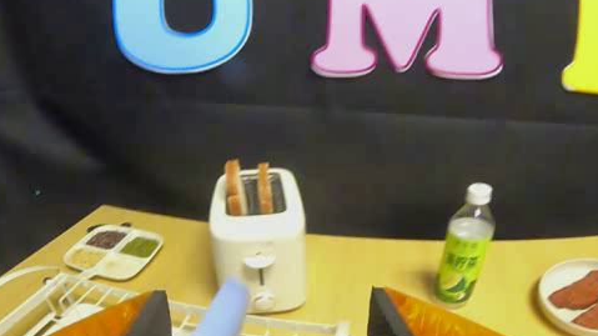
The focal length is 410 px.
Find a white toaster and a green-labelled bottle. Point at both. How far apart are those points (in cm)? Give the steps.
White toaster: pixel (257, 241), depth ~ 45.7 cm
Green-labelled bottle: pixel (466, 246), depth ~ 45.5 cm
Gap across the image ~ 26.0 cm
Depth gap = 45.7 - 45.5 = 0.2 cm
Straight-line distance = sqrt(gap across the image**2 + depth gap**2) = sqrt(26.0**2 + 0.2**2) = 26.0 cm
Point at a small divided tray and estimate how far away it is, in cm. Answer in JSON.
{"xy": [114, 251], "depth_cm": 60.6}
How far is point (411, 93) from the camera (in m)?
0.674
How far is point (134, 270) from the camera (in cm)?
56.5
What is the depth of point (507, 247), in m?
0.638
